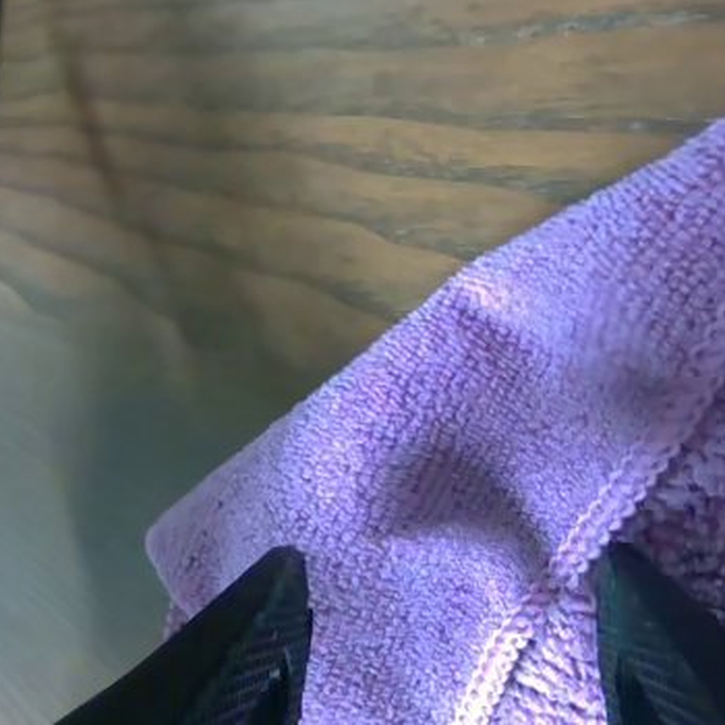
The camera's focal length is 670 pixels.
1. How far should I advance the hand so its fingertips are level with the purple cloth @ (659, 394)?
1.2 cm from the fingertips.
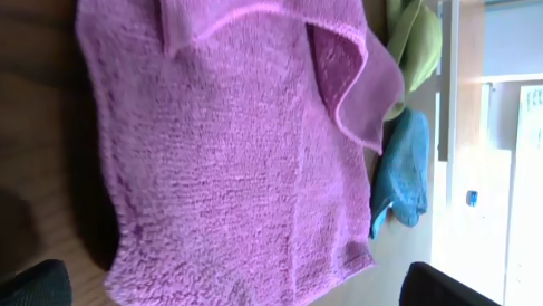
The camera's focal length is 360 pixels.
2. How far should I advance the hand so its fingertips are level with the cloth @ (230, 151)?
8.7 cm from the fingertips.
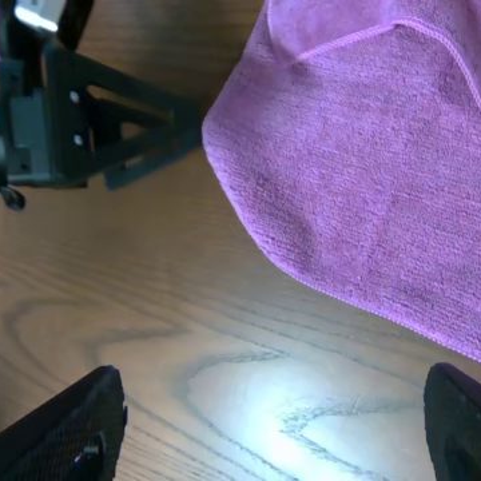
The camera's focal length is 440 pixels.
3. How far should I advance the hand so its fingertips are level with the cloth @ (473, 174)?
17.9 cm from the fingertips.
